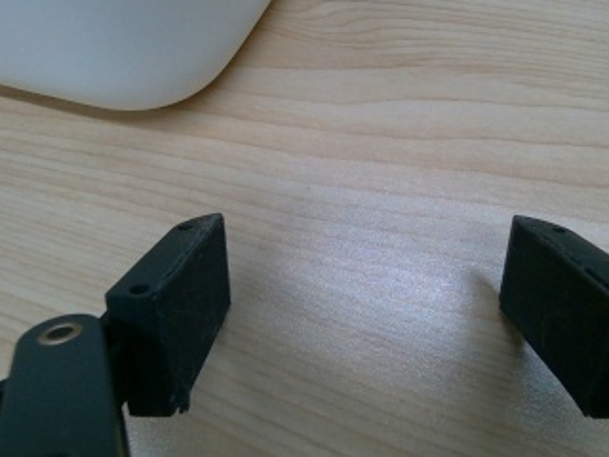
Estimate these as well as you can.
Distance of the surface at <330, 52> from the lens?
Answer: 14.9 cm
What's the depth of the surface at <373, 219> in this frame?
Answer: 11.5 cm
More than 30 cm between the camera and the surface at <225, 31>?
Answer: no
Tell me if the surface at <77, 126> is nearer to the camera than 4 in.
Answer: no
